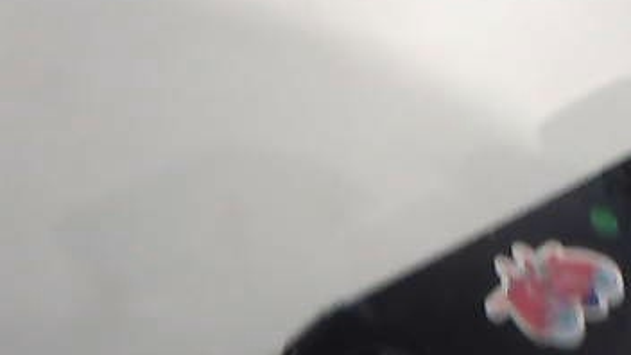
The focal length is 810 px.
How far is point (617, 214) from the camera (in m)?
0.285
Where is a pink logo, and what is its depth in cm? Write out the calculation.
Position in the image: (554, 293)
Edge pixels: (499, 279), (614, 310)
Size in the image = √((614 - 499)² + (310 - 279)²) = 119 px
True size ≈ 3.9 cm
Depth = focal length · true size / size in the image = 810 · 3.9 / 119 = 26.5 cm
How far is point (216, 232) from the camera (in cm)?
26.1
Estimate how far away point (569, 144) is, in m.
0.343
